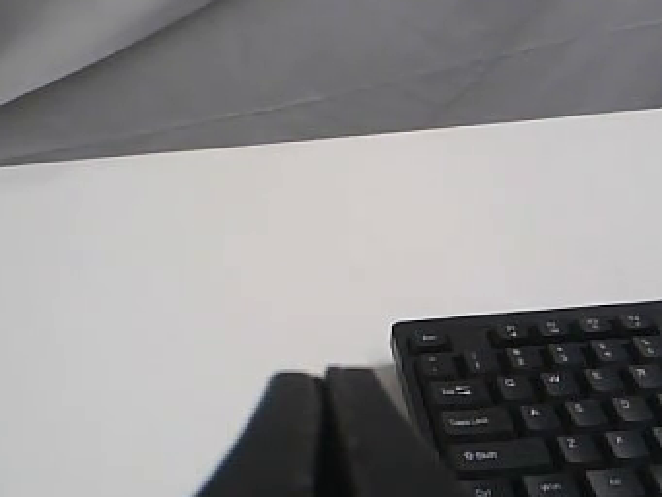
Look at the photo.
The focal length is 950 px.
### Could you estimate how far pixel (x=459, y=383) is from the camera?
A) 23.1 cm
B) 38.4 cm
B) 38.4 cm

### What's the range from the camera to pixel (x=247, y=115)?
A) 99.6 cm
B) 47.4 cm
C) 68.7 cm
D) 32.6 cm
A) 99.6 cm

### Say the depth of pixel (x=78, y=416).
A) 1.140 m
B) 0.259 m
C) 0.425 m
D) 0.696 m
C) 0.425 m

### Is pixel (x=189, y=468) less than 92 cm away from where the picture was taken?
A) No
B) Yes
B) Yes

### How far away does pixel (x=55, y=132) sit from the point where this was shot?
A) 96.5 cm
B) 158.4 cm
A) 96.5 cm

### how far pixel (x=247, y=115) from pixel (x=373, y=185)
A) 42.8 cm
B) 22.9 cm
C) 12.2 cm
A) 42.8 cm

